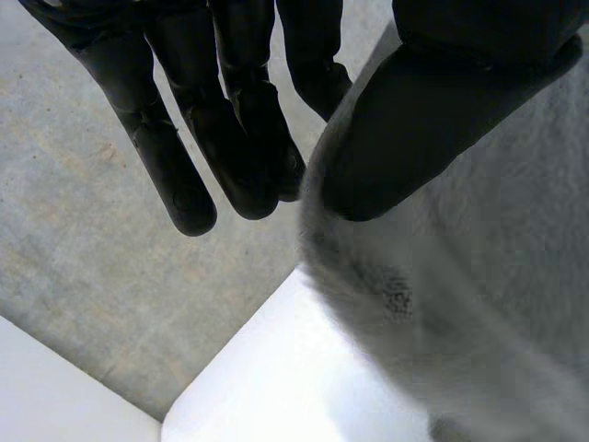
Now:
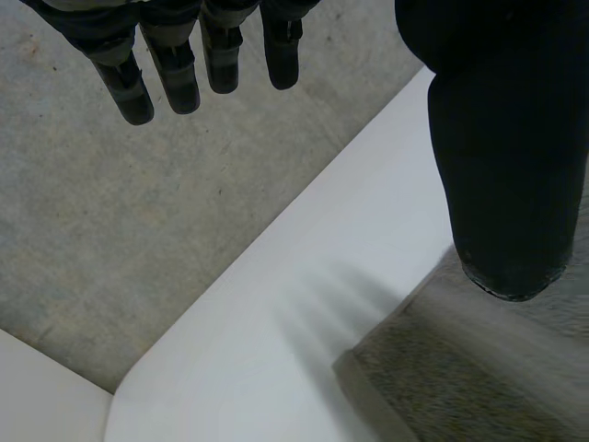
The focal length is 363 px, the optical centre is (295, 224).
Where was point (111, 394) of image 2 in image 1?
[160, 422]
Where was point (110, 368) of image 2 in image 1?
[160, 400]
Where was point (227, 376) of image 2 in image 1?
[260, 402]
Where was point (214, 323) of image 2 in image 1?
[246, 361]
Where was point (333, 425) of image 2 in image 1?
[337, 430]
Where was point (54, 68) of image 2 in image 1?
[124, 166]
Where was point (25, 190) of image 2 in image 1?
[99, 257]
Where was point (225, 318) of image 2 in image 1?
[254, 356]
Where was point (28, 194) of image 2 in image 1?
[101, 261]
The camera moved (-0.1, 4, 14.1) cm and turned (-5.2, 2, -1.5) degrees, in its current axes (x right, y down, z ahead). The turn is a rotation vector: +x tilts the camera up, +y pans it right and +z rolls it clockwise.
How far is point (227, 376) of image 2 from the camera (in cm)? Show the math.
Match in image 1: (260, 402)
Lens distortion: small
Without the rotation = (260, 402) rotated by (5.2, -2, 1.5) degrees = (245, 362)
Disparity in x = 245 - 227 = 18 px
Pixels from centre = 245 - 295 = -50 px
Depth = (focal length * move right - pixels from centre * move ahead) / disparity = (363 * (-0.1) - (-50) * 14.1) / 18 = (-36.3 - (-705)) / 18 = 668.7 / 18 = 37.2 cm
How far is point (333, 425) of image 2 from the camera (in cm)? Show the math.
Match in image 1: (337, 430)
Lens distortion: small
Without the rotation = (337, 430) rotated by (5.2, -2, 1.5) degrees = (318, 389)
Disparity in y = 389 - 425 = -36 px
Pixels from centre = 389 - 224 = 165 px
Depth = (focal length * move down - pixels from centre * move ahead) / disparity = (363 * 4 - 165 * 14.1) / (-36) = (1452 - 2326.5) / (-36) = -874.5 / (-36) = 24.3 cm
